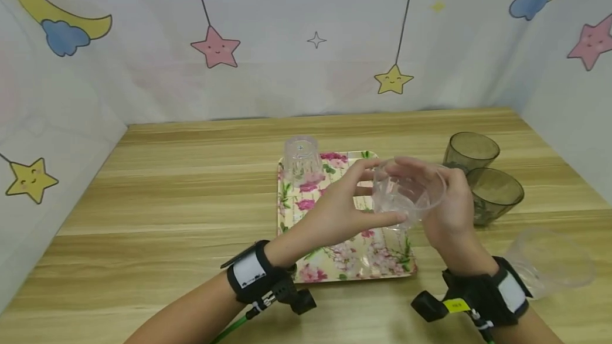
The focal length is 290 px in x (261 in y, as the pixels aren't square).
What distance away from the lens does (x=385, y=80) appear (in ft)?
2.254

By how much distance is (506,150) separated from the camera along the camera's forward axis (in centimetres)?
62.7

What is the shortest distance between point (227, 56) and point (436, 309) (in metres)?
0.623

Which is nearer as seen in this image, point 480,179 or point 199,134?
point 480,179

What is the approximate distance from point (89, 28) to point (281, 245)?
62.2 centimetres

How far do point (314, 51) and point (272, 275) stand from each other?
52.8cm

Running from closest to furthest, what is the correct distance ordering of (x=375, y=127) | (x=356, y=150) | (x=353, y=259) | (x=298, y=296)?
(x=298, y=296) → (x=353, y=259) → (x=356, y=150) → (x=375, y=127)

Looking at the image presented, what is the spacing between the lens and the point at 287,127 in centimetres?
73.0

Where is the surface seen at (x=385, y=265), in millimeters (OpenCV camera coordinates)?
(124, 161, 462)

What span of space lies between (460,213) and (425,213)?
0.064 meters

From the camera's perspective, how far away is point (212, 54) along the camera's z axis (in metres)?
0.611

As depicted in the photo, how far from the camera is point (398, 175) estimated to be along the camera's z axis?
1.306 ft

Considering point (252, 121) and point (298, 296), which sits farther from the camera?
point (252, 121)

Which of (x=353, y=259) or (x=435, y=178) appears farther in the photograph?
(x=353, y=259)

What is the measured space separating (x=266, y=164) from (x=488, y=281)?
444 millimetres

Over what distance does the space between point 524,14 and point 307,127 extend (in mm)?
524

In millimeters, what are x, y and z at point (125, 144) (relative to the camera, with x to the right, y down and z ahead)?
(-436, -74, 682)

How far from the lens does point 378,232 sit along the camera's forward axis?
501mm

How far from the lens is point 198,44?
594mm

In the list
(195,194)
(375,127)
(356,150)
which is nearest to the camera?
(195,194)

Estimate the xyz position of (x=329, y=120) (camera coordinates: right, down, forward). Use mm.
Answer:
(60, -151, 746)

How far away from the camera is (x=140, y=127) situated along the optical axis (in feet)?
2.410

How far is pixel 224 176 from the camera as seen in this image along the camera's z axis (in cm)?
59.5
